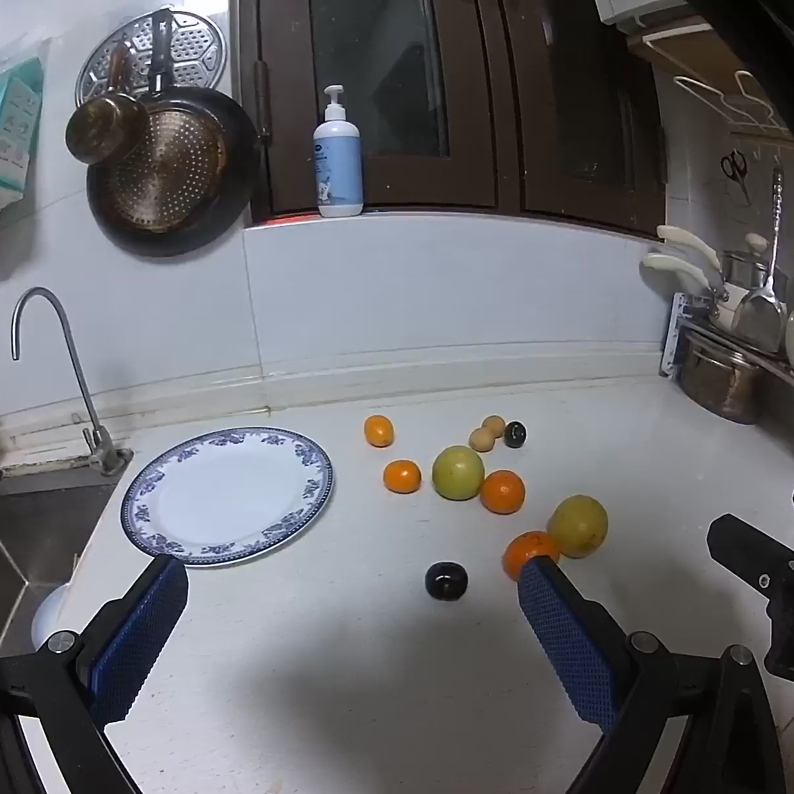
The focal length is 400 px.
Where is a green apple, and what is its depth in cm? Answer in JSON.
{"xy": [456, 467], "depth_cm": 34.2}
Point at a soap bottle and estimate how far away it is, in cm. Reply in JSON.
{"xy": [337, 140], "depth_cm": 38.5}
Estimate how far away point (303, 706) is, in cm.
20.1
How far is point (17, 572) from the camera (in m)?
0.491
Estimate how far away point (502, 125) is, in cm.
43.0
